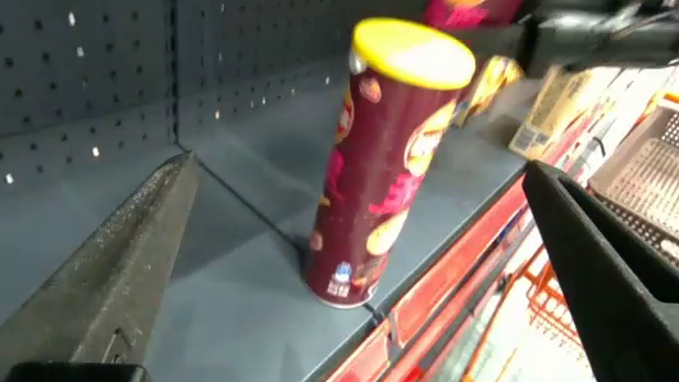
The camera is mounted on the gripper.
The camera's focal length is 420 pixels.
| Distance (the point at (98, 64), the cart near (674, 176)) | 109.5 centimeters |
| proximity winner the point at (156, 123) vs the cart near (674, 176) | the point at (156, 123) |
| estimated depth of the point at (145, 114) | 41.3 centimeters |
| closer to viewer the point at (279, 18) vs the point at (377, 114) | the point at (377, 114) |
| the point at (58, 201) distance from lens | 35.9 centimeters |
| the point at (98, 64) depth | 35.2 centimeters |
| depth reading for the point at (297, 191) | 44.4 centimeters |
